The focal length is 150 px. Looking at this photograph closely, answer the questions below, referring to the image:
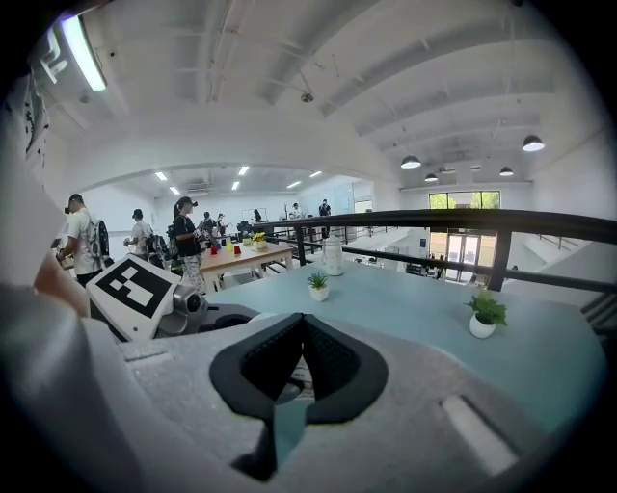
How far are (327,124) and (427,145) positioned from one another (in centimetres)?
345.9

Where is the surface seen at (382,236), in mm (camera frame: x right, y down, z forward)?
(2763, -274, 4867)

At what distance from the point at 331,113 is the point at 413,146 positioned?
311.1cm

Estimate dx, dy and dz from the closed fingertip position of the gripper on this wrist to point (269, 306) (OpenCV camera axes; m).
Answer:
(-0.111, 0.154, 0.346)

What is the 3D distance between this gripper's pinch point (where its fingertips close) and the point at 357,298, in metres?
0.40

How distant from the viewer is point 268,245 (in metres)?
1.68

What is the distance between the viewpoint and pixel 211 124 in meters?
2.10

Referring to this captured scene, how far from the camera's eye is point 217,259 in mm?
1204

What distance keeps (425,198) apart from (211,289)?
7.22 m

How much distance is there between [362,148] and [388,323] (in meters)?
5.31

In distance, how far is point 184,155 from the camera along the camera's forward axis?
202.2cm

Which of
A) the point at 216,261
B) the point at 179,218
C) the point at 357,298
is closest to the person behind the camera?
the point at 357,298

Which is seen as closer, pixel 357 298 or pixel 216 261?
pixel 357 298

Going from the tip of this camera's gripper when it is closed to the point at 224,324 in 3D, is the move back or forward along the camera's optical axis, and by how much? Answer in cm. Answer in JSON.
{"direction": "forward", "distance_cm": 3.4}

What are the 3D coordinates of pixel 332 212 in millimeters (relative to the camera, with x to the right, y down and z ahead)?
(988, -1165, 5224)

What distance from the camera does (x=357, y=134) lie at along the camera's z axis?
3858mm

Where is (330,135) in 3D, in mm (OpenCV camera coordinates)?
(690, -3000, 3443)

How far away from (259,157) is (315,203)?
9.922ft

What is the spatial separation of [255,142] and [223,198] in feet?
11.86

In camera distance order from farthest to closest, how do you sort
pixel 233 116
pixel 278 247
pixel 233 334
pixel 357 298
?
pixel 233 116
pixel 278 247
pixel 357 298
pixel 233 334

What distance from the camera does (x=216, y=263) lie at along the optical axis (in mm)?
1076

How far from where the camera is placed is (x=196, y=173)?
4510mm

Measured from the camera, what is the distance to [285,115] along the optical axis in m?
2.74

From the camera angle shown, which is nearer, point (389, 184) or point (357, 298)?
point (357, 298)

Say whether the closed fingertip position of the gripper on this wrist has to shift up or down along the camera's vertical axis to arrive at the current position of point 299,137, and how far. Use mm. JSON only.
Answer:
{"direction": "up", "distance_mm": 2647}

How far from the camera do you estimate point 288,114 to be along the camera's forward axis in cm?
275.1
